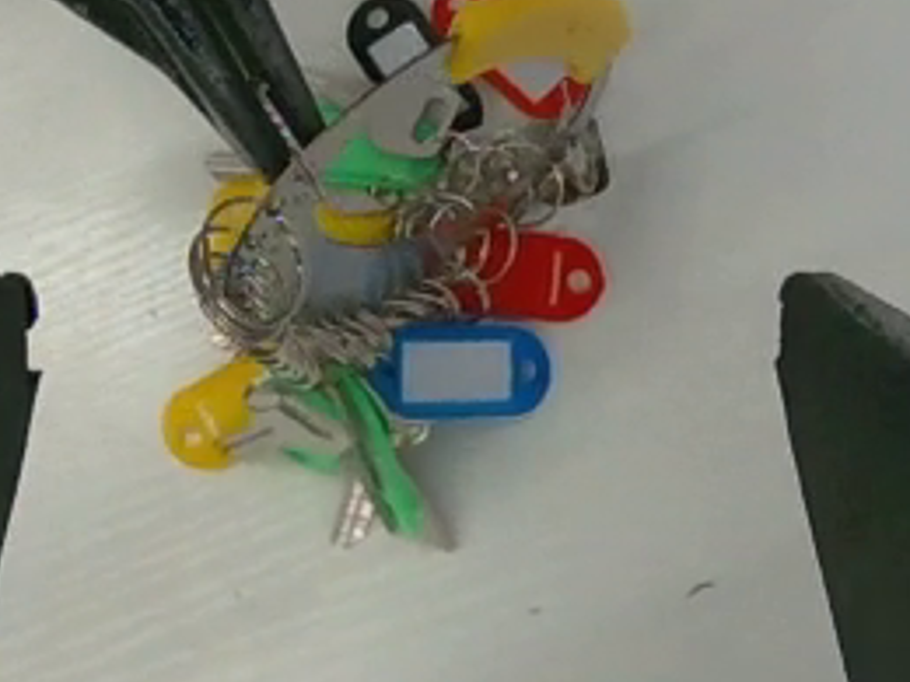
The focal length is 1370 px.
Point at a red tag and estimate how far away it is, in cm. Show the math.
Pixel: (544, 278)
Edges: (535, 232), (535, 320)
Size in pixels = 320 - 232 = 88 px
Physical size ≈ 2.2 cm
Depth = focal length · physical size / size in pixels = 1370 · 2.2 / 88 = 34.3 cm
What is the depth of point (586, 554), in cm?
32.8
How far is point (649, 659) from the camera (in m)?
0.321
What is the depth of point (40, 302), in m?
0.353
